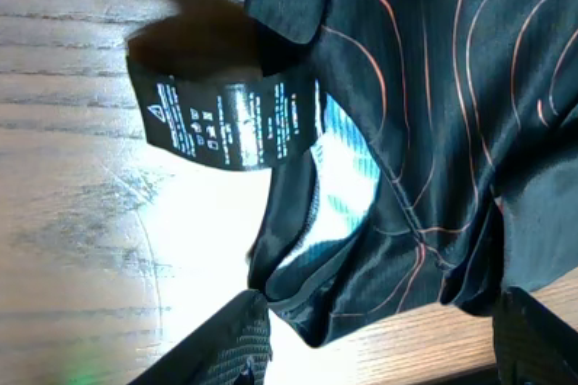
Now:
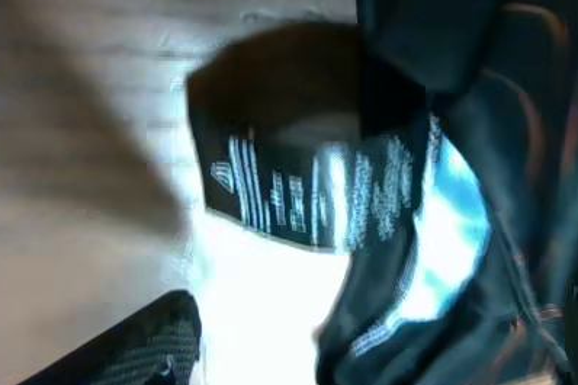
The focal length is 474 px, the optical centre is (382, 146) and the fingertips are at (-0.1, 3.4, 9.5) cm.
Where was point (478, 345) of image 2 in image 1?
[383, 261]
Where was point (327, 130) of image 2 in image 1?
[238, 80]
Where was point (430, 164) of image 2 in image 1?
[318, 105]
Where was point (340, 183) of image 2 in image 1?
[241, 114]
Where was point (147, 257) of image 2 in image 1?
[105, 181]
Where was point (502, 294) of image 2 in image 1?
[395, 217]
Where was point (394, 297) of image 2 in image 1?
[308, 220]
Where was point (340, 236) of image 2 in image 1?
[245, 155]
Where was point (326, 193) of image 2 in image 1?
[231, 123]
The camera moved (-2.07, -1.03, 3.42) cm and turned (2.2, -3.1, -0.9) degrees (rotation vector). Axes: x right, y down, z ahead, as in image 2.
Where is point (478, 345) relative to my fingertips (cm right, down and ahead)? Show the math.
Same point in image 1: (383, 261)
Lens distortion: small
With the camera's turn undone = (383, 261) rotated by (-2.2, 3.1, 0.9) degrees = (407, 281)
Shift in x = 407 − 478 = -71 px
Pixels from centre = 407 − 382 = 25 px
Depth = (focal length × move right − pixels from centre × move ahead) ÷ shift = (474 × (-2.07) − 25 × 3.42) ÷ (-71) = (-981.18 − 85.5) ÷ (-71) = -1066.68 ÷ (-71) = 15.0 cm
Right of the camera = (x − centre x) × depth ÷ focal length = (478 − 382) × 15.0 ÷ 474 = 3.0 cm
Down from the camera = (y − centre y) × depth ÷ focal length = (345 − 146) × 15.0 ÷ 474 = 6.3 cm
From the fingertips = (right, down, depth) − fingertips = (3.0, 6.3, 15.0) − (-0.1, 3.4, 9.5) = (3.1, 2.9, 5.5) cm
Between the fingers? no
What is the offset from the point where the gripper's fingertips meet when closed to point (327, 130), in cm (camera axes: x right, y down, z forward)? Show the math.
Same point in image 1: (238, 80)
Lens distortion: small
With the camera's turn undone = (238, 80) rotated by (-2.2, 3.1, 0.9) degrees = (267, 97)
Shift in x = 267 − 327 = -60 px
Pixels from centre = 267 − 382 = -115 px
Depth = (focal length × move right − pixels from centre × move ahead) ÷ shift = (474 × (-2.07) − (-115) × 3.42) ÷ (-60) = (-981.18 − (-393.3)) ÷ (-60) = -587.88 ÷ (-60) = 9.8 cm
Right of the camera = (x − centre x) × depth ÷ focal length = (327 − 382) × 9.8 ÷ 474 = -1.1 cm
Down from the camera = (y − centre y) × depth ÷ focal length = (130 − 146) × 9.8 ÷ 474 = -0.3 cm
From the fingertips = (right, down, depth) − fingertips = (-1.1, -0.3, 9.8) − (-0.1, 3.4, 9.5) = (-1.0, -3.7, 0.3) cm
Between the fingers? no
